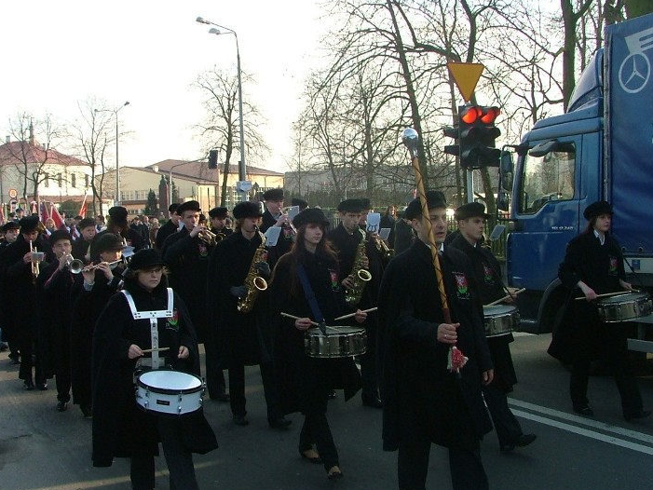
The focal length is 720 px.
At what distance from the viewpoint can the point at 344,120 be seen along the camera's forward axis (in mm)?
21272

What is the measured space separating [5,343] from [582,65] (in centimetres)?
1776

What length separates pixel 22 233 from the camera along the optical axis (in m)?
8.93

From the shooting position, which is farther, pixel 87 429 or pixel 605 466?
pixel 87 429

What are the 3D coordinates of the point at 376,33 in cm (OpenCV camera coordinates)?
(152, -642, 2190)

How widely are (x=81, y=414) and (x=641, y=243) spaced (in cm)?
602

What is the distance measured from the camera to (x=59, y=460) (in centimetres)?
596

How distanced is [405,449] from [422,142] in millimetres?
17587

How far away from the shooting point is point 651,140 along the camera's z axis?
23.8 ft

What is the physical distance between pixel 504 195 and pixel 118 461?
5.80 metres

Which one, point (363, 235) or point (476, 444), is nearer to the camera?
point (476, 444)

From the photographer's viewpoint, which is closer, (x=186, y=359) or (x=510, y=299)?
(x=186, y=359)

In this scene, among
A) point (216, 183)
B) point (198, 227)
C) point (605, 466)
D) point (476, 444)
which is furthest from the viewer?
point (216, 183)

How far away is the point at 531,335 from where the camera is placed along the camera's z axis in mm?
11248

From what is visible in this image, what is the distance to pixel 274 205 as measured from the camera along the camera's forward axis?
9013 millimetres

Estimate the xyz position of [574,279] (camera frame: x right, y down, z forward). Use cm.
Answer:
(225, 31, 656)

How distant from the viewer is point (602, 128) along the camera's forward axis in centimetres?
804

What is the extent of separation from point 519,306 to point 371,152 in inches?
515

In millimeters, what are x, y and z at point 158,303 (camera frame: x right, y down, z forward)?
(-1138, 395, 4887)

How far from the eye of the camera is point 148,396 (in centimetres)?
444

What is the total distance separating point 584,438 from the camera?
238 inches

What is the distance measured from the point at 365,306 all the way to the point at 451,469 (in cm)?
323

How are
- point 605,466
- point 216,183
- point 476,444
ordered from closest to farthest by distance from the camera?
point 476,444, point 605,466, point 216,183
